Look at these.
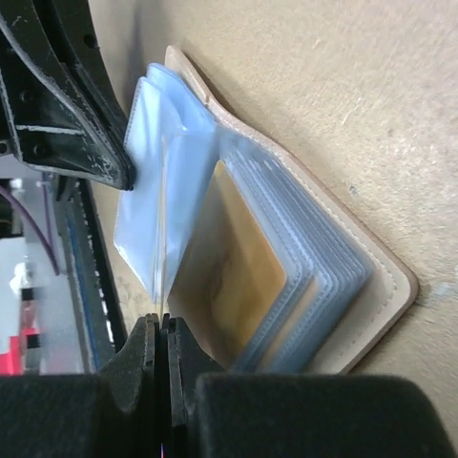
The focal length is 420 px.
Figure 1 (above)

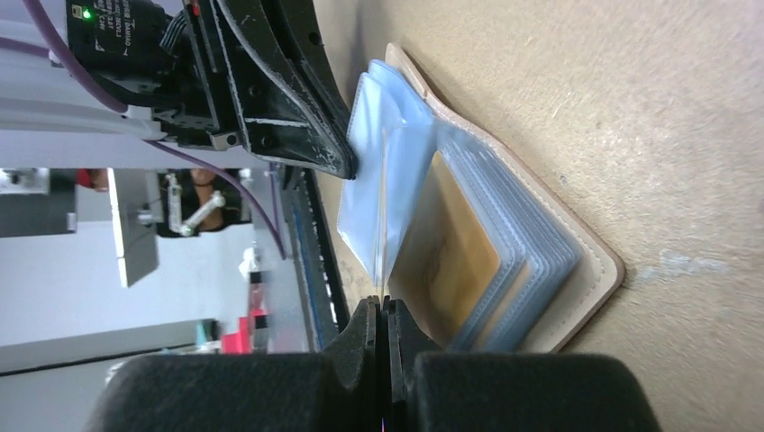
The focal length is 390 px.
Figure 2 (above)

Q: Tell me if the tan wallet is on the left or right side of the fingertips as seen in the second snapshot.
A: right
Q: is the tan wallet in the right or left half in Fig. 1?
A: right
